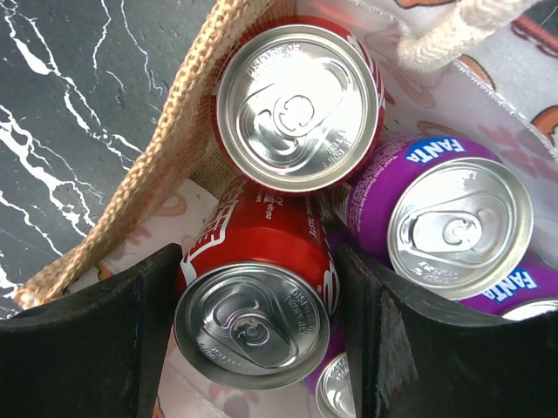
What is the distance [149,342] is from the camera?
109mm

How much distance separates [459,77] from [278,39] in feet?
0.187

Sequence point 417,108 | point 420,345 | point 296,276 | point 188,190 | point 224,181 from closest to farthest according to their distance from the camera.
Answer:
point 420,345
point 296,276
point 417,108
point 188,190
point 224,181

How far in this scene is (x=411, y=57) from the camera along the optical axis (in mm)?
93

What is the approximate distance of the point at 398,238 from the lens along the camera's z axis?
12.1 cm

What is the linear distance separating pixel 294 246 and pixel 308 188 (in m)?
0.021

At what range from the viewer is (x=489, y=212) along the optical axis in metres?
0.117

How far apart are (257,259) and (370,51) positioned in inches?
3.25

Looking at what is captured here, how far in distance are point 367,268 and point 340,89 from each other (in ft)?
0.192

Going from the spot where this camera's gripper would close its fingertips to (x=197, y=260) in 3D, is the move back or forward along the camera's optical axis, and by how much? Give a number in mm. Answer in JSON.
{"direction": "back", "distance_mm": 36}

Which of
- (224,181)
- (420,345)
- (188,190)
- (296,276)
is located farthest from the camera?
(224,181)

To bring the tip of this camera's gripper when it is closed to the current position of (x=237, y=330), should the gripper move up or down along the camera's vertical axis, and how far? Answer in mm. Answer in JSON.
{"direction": "down", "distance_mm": 22}

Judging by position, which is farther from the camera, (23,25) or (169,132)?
(23,25)

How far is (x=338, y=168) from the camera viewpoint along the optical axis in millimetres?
118

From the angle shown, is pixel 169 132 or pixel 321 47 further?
pixel 321 47

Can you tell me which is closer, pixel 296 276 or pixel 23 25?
pixel 296 276

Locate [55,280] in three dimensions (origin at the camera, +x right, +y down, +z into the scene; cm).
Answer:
(-6.4, 2.0, 9.7)

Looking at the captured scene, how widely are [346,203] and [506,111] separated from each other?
60 mm

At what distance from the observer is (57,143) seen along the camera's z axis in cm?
23.7

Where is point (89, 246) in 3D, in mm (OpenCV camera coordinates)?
(-53, 9, 94)

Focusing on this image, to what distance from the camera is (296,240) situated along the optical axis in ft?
0.380

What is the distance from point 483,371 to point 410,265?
7.3 cm

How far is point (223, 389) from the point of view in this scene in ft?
0.520

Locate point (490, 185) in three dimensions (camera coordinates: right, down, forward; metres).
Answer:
(0.071, -0.009, 0.114)

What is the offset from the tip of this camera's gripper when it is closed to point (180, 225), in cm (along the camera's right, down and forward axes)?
(-4.3, -1.0, 2.5)

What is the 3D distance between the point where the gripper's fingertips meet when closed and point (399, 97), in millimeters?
94

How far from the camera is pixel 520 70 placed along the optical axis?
3.43 inches
